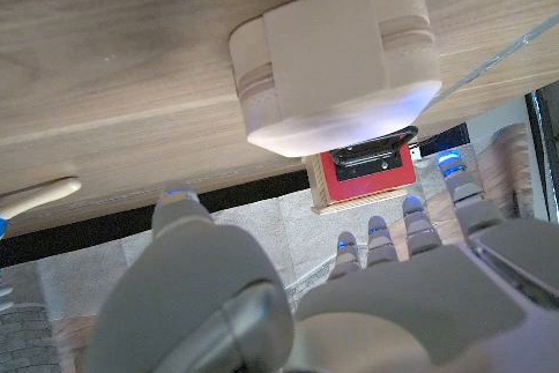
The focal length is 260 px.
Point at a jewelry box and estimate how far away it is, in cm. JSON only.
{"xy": [334, 64], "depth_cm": 11.0}
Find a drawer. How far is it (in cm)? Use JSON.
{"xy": [363, 176], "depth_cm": 33.1}
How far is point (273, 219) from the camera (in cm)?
74.7
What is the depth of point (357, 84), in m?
0.11
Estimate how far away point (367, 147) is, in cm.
32.9
